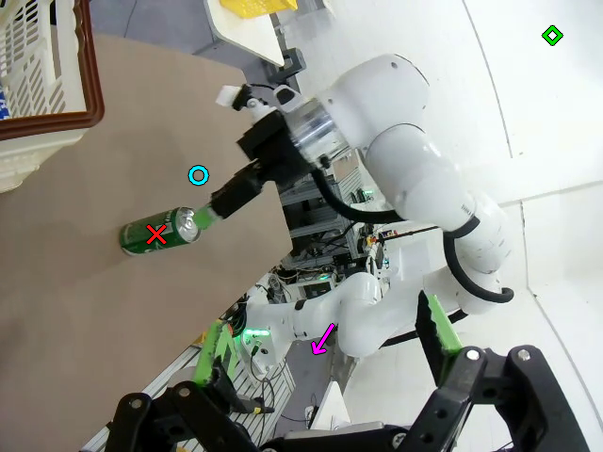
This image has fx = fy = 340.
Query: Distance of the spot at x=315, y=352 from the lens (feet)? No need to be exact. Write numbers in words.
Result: Eleven feet.
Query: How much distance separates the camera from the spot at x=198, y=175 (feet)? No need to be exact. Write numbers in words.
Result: Two feet.
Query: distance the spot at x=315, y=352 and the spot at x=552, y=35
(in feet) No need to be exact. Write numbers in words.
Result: Sixteen feet.
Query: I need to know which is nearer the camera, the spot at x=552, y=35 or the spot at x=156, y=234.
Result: The spot at x=156, y=234.
